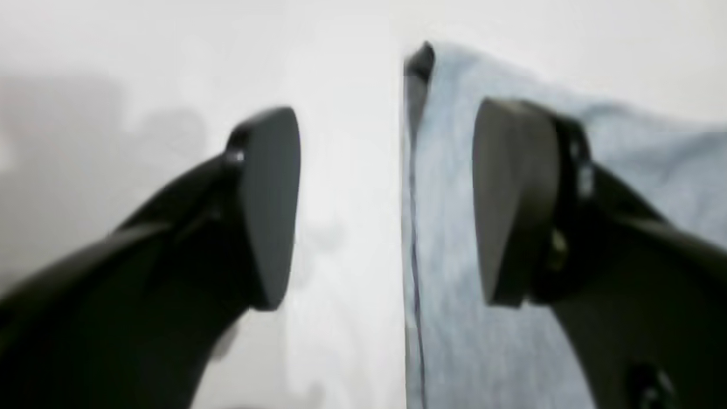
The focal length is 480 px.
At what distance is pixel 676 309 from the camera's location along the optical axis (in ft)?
0.204

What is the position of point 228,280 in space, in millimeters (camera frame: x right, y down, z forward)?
(-25, 14, 93)

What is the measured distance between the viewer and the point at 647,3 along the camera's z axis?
327 millimetres

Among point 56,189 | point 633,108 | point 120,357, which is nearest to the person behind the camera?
point 120,357

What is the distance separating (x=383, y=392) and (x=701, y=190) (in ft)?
0.875

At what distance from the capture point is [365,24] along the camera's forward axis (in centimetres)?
26.2

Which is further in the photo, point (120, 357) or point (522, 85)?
point (522, 85)

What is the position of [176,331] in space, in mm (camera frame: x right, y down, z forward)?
(-30, 20, 79)

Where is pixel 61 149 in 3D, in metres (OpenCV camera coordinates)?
(-0.133, -0.025, 0.218)

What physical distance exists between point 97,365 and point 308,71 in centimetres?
20.6

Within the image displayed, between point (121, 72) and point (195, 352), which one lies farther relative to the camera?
point (121, 72)

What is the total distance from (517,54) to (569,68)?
0.130ft

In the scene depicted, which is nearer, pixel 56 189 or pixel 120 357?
pixel 120 357

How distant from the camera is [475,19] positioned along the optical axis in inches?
11.09

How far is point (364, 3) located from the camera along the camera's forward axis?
0.863 ft

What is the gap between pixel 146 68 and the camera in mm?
229

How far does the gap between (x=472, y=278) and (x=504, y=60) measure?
0.135 metres

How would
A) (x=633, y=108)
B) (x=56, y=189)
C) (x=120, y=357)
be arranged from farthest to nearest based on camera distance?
(x=633, y=108) > (x=56, y=189) > (x=120, y=357)

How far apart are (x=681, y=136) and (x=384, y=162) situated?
0.231 m

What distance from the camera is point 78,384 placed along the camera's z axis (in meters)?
0.062

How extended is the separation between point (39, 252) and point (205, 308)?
165 mm

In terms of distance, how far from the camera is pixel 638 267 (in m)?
0.069

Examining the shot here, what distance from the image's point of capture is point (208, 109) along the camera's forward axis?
0.233 meters
